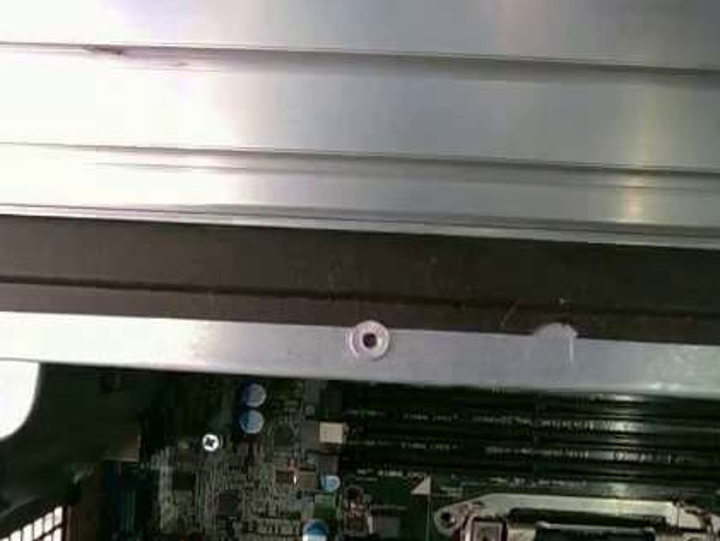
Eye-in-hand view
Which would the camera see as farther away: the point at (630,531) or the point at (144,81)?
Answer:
The point at (144,81).
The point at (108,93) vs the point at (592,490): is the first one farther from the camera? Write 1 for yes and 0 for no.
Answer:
1
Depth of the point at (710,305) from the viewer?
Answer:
8.3 cm.
